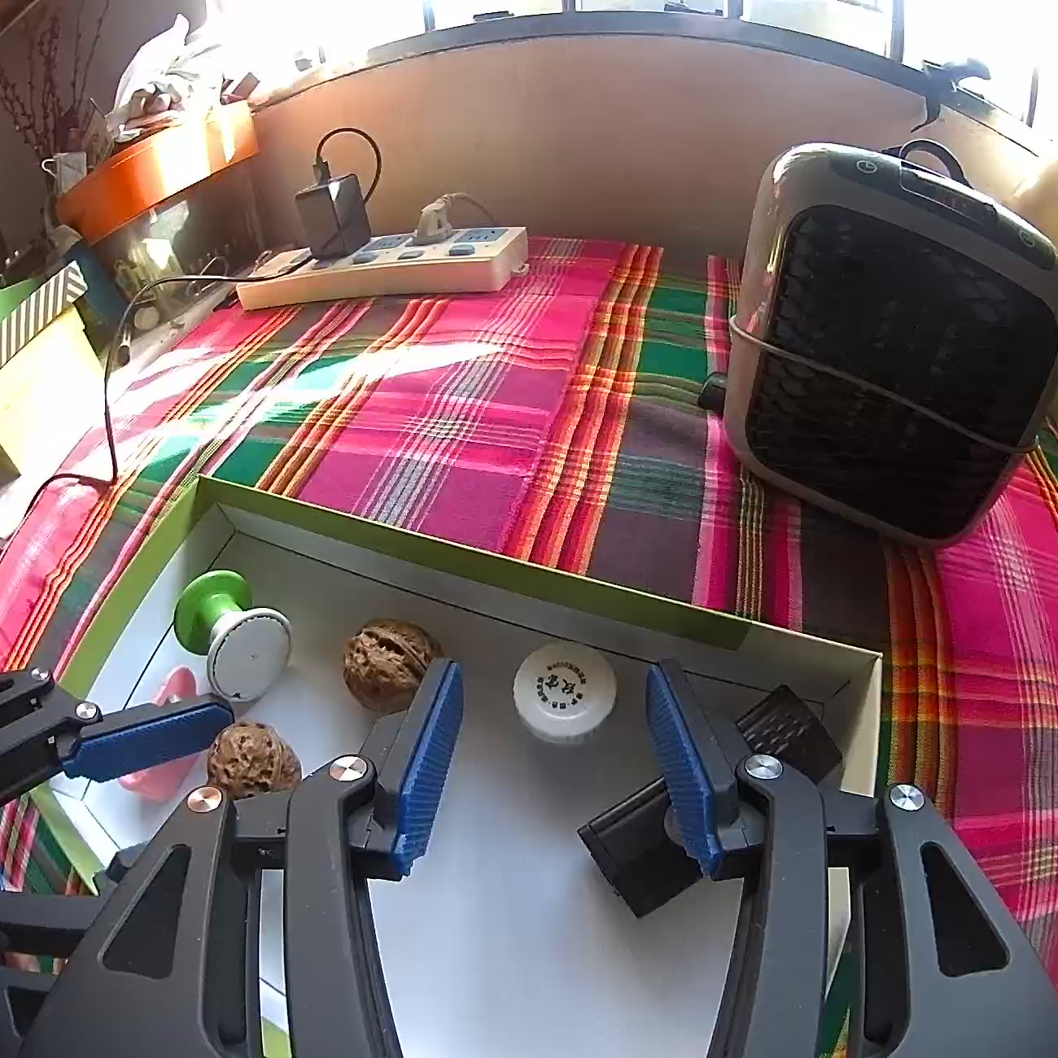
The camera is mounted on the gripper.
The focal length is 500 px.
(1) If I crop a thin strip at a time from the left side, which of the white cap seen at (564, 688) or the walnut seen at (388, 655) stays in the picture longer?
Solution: the white cap
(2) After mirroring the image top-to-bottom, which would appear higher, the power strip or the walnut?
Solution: the walnut
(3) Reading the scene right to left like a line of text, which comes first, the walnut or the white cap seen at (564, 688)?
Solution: the white cap
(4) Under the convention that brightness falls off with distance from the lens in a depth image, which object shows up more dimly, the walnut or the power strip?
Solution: the power strip
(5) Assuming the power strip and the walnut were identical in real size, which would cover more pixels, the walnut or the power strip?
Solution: the walnut
